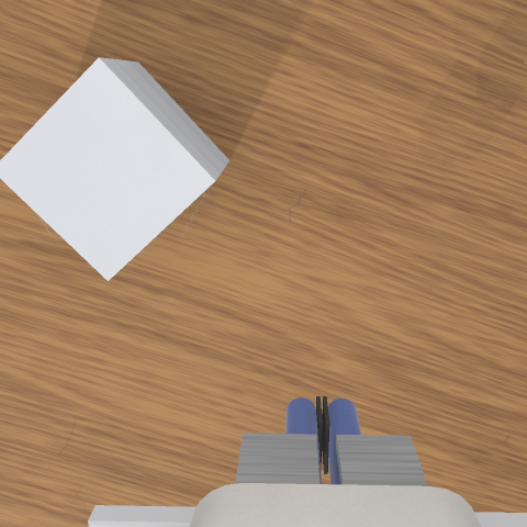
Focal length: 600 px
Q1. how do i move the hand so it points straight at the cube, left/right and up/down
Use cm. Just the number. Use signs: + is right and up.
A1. [-5.9, 7.6]

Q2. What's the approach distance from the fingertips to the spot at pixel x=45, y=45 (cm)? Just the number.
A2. 5.0

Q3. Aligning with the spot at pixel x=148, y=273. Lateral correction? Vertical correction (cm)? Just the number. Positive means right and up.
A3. [-6.2, 3.0]

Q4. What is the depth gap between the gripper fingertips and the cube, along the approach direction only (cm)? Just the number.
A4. 0.7

